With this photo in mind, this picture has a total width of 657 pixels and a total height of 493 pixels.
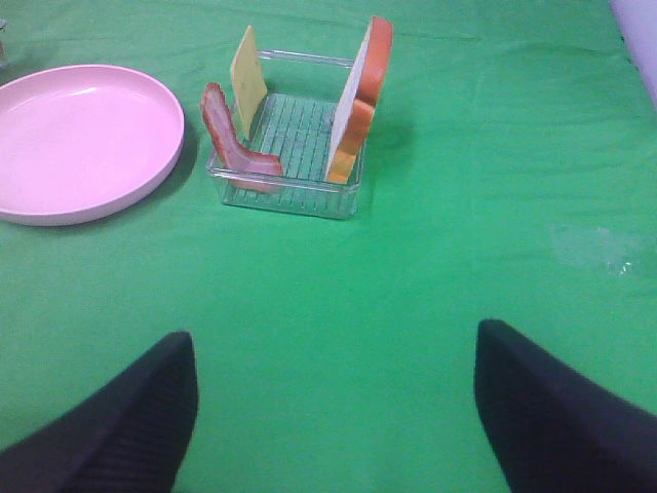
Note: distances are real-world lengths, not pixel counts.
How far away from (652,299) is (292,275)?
297 millimetres

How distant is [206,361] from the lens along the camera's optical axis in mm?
371

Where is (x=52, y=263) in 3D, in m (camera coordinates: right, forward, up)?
(-0.222, 0.417, -0.028)

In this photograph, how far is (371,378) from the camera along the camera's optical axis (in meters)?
0.369

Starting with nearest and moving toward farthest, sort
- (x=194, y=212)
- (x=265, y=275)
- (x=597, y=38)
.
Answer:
(x=265, y=275), (x=194, y=212), (x=597, y=38)

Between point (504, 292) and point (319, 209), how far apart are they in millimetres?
172

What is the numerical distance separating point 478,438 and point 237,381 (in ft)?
0.554

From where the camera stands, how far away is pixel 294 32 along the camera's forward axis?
26.09 inches

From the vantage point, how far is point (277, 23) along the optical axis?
67.3cm

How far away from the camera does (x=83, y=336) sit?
37.9cm

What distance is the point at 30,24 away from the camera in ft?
2.090

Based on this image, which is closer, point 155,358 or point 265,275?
point 155,358

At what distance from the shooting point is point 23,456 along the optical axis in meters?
0.070

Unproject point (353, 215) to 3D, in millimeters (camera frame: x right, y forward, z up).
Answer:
(23, 470, 12)

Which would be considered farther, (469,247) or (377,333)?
(469,247)

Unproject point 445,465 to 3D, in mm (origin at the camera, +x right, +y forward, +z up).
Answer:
(75, 335, -154)

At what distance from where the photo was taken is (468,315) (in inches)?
16.04

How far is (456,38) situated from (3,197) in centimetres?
54.8

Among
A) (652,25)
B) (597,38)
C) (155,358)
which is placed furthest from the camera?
(597,38)

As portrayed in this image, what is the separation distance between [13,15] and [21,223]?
372 mm

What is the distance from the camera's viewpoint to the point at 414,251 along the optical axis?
44.7 cm

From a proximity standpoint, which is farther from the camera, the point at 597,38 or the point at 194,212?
the point at 597,38

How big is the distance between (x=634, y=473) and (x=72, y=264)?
0.431m
